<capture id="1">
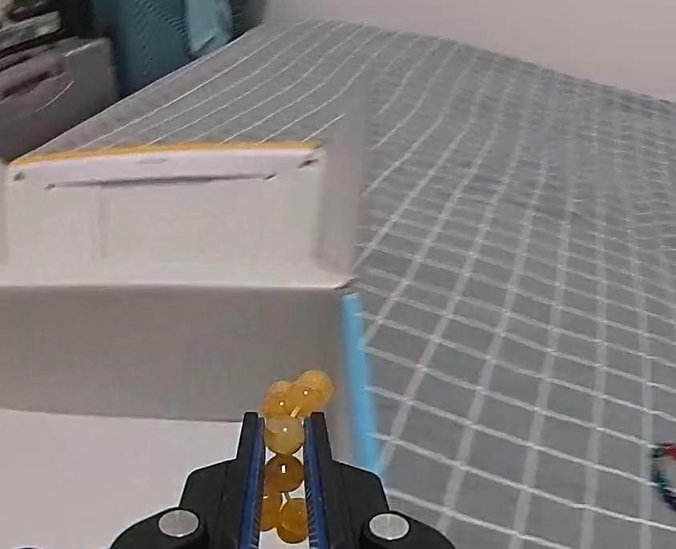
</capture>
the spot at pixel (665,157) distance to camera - 79 cm
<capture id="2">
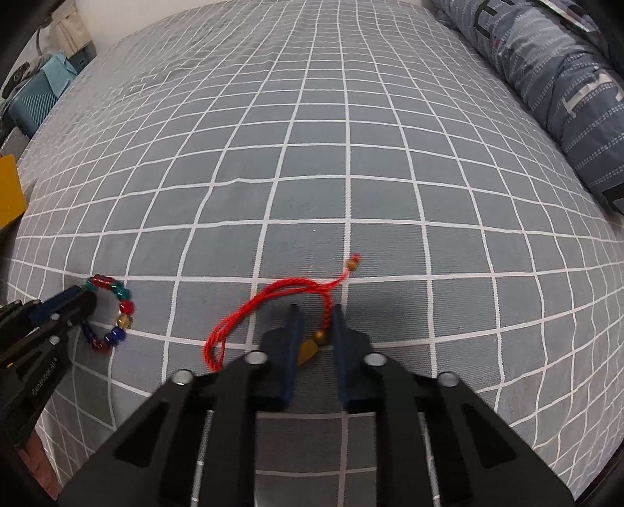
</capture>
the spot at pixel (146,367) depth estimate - 10 cm
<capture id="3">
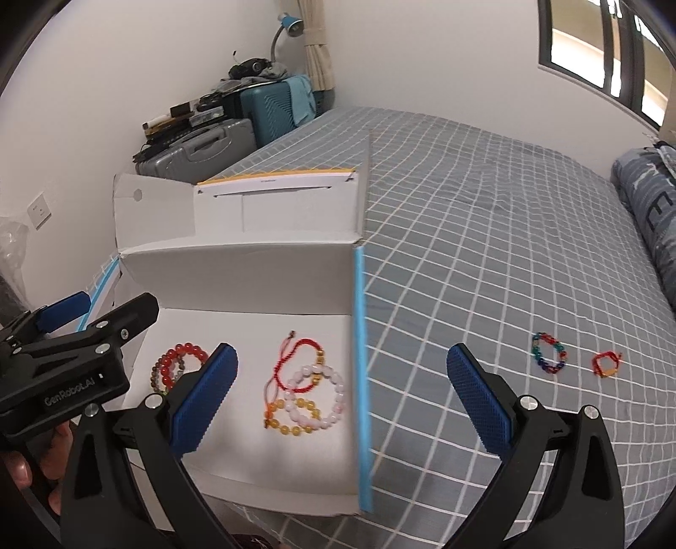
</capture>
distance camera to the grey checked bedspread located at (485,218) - 51 cm
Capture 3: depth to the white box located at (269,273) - 28 cm
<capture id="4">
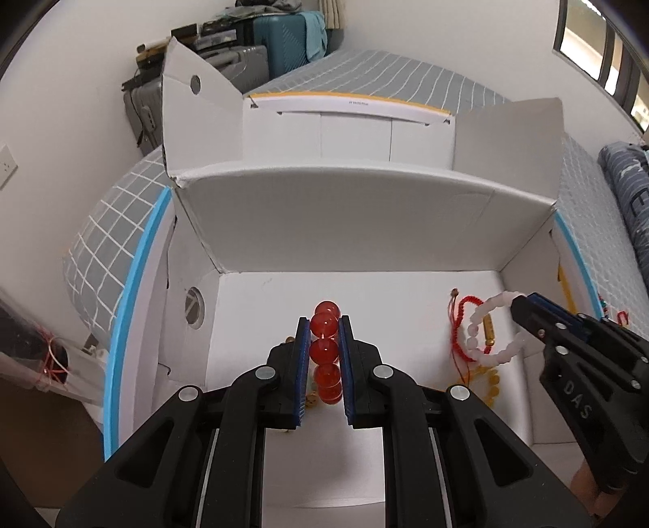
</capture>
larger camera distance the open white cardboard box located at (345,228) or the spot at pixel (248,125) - the spot at pixel (248,125)
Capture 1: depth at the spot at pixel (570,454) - 31 cm
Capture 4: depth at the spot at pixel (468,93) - 66 cm
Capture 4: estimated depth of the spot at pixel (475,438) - 4 cm
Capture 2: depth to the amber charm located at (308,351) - 11 cm
